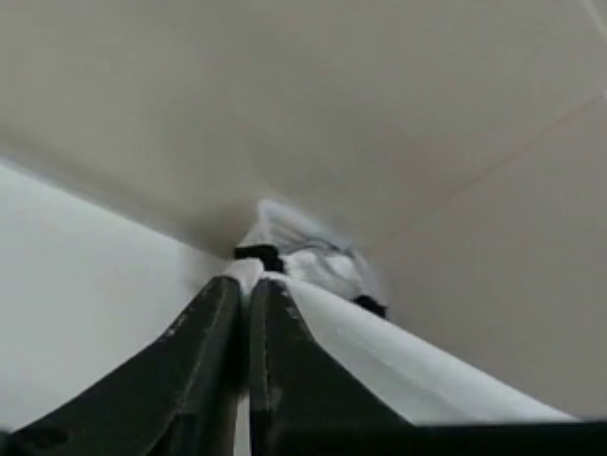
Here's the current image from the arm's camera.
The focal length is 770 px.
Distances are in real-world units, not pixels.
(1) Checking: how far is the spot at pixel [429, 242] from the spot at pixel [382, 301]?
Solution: Approximately 107 mm
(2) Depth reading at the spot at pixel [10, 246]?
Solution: Approximately 728 mm
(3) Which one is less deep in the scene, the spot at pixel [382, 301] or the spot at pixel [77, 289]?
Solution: The spot at pixel [77, 289]
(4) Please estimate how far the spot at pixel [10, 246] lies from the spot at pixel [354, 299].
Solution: Approximately 496 mm
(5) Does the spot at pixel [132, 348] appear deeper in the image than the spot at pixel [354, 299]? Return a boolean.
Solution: False
